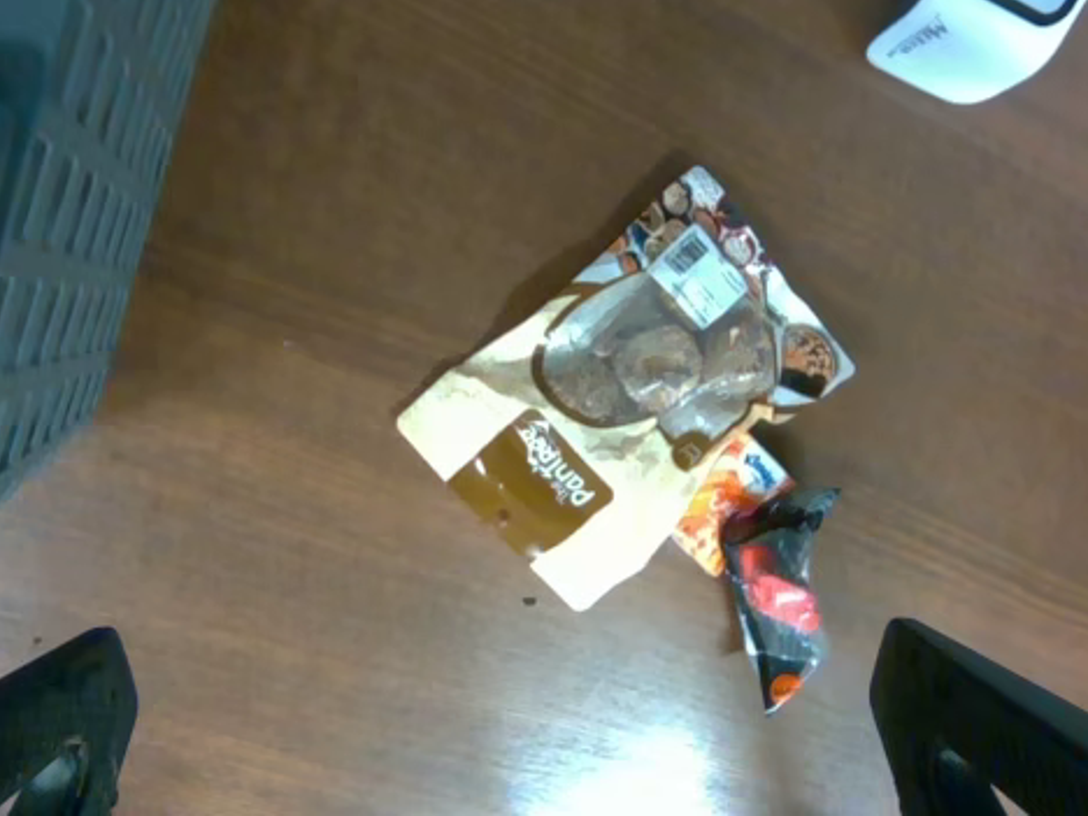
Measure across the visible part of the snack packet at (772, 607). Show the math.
Actual size ~ 12.9 cm
Edges: (764, 700), (782, 496)
Apparent size = sqrt((782 - 764)**2 + (700 - 496)**2) = 205 px
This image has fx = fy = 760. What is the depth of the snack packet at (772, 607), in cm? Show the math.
Distance = focal length * actual size / apparent size = 760 * 12.9 / 205 = 47.8 cm
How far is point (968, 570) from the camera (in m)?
0.515
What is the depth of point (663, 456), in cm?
42.8
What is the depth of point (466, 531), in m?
0.441
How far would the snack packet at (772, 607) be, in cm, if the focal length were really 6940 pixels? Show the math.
Distance = focal length * actual size / apparent size = 6940 * 12.9 / 205 = 436.7 cm
